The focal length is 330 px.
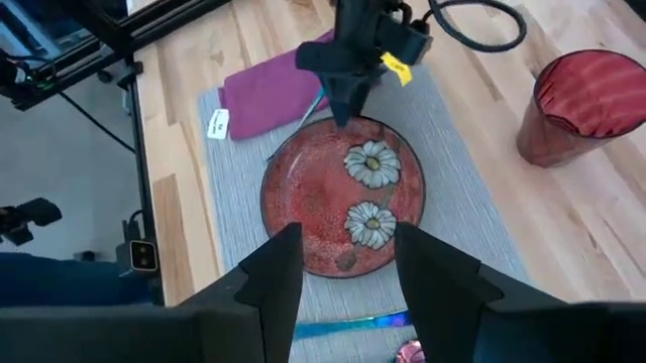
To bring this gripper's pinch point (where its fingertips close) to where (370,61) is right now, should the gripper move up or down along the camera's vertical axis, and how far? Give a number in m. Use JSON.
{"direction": "up", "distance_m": 0.152}

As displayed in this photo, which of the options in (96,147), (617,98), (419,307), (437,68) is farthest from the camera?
(96,147)

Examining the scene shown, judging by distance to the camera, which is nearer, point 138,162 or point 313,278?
point 313,278

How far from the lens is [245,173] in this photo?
491mm

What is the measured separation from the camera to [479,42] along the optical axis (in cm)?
44.8

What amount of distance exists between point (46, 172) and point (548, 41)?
2128 millimetres

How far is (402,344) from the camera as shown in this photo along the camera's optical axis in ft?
1.213

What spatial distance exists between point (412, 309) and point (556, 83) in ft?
1.203

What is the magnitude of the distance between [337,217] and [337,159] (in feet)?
0.262

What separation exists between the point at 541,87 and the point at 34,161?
2238mm

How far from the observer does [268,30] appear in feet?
1.841

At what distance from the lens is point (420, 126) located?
1.443 feet

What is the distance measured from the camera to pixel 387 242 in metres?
0.398

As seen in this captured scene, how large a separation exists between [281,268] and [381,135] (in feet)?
1.284

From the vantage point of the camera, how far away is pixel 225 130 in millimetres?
523

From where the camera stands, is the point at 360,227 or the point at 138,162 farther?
the point at 138,162

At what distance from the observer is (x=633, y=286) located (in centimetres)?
33.0

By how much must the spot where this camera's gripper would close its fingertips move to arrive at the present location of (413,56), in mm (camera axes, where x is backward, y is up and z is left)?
(-221, 146, -84)

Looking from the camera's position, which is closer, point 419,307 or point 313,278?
point 419,307

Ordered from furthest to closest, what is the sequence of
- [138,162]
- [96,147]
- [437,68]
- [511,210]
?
[96,147] > [138,162] > [437,68] > [511,210]

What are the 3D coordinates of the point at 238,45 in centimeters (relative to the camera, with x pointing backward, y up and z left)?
(-57.0, 23.8, 14.1)

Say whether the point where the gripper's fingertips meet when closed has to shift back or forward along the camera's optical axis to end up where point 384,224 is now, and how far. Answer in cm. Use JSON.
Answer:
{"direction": "forward", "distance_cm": 29.8}

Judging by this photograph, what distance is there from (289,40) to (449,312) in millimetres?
547

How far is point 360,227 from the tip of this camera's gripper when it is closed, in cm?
31.0

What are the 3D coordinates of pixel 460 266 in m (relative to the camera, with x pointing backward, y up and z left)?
(-0.073, -0.019, -0.032)

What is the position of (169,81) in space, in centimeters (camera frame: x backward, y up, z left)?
(-59.0, 18.4, 27.2)

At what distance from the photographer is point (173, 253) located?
19.08 inches
